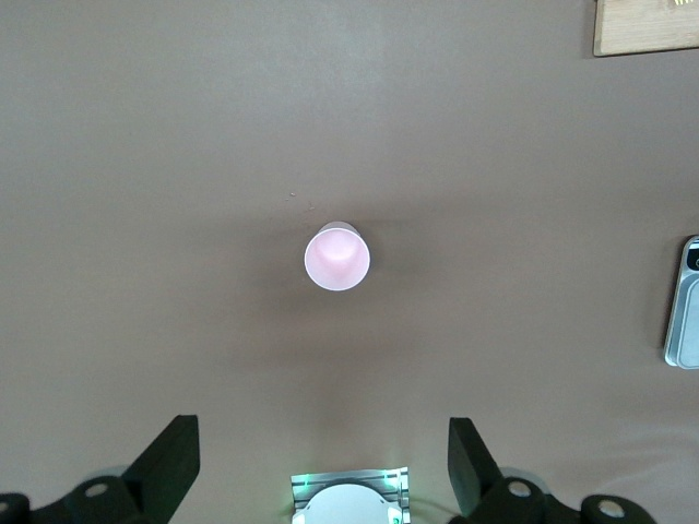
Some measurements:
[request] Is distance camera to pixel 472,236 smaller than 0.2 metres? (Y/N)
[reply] N
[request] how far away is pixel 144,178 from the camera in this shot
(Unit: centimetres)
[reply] Approx. 53.4 centimetres
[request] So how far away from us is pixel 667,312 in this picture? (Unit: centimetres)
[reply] Approx. 62.0 centimetres
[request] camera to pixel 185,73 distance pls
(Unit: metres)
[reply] Approx. 0.494 metres
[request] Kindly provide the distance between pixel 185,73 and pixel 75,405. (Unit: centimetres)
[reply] Approx. 51.9 centimetres
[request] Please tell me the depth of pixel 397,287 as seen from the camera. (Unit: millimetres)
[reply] Approx. 595 millimetres
